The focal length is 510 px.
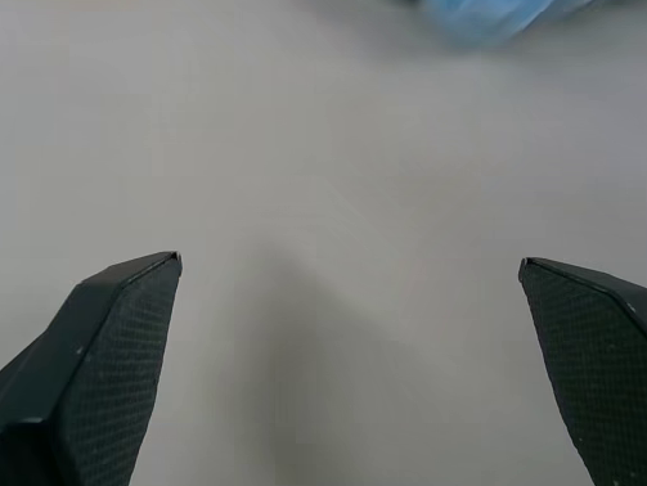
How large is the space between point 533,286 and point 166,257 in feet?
0.230

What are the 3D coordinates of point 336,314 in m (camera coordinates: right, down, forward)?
(0.003, 0.018, 0.131)

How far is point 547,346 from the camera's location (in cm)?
9.3

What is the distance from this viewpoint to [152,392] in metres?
0.085

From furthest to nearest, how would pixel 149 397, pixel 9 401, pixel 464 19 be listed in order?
1. pixel 464 19
2. pixel 149 397
3. pixel 9 401

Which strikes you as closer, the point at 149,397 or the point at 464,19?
the point at 149,397

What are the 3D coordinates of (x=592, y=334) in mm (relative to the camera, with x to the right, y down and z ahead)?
(41, 14, 77)

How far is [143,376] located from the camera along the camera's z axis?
3.15 inches

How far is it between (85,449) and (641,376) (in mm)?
72

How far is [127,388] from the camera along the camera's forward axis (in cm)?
7.3

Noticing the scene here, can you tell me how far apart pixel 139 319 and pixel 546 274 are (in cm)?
7.1

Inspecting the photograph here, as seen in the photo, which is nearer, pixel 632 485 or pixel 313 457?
pixel 632 485

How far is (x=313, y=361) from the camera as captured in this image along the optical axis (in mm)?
121

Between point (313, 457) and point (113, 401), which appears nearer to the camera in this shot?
point (113, 401)

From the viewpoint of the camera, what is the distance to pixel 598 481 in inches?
2.96

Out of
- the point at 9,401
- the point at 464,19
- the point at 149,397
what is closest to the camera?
the point at 9,401

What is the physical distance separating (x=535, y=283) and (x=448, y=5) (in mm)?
155

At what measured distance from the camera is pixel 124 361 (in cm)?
7.2

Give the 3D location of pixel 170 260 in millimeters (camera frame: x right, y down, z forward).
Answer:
(-29, 3, 94)

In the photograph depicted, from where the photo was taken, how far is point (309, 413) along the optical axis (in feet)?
0.367

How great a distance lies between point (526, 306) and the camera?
0.409 feet

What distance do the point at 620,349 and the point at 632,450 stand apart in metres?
0.013
